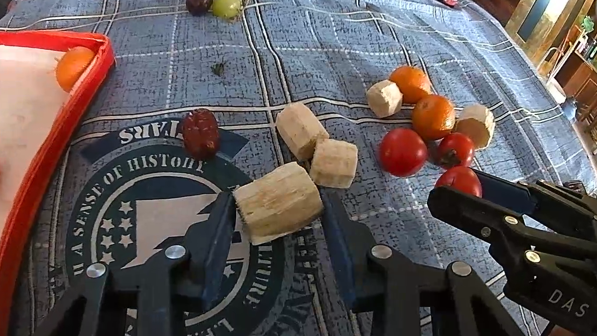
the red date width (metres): 0.021
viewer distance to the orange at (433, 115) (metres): 0.177
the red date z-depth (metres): 0.151
